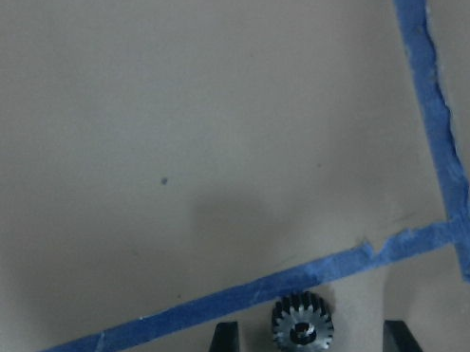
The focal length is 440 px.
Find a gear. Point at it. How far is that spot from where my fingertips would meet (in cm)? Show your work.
Where the fingertips would meet: at (310, 345), depth ≈ 16.0 cm
Gear: at (302, 321), depth ≈ 15.5 cm
Forward = object depth - fingertip depth = 15.5 - 16.0 = -0.5 cm
Right of the fingertips ≈ -0.3 cm
Down from the fingertips ≈ -1.1 cm
Total distance = sqrt(forward^2 + right^2 + down^2) = sqrt((-0.5)^2 + (-0.3)^2 + (-1.1)^2) = 1.2 cm
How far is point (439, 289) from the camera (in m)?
0.162
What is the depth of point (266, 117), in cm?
14.4
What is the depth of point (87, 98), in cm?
14.1
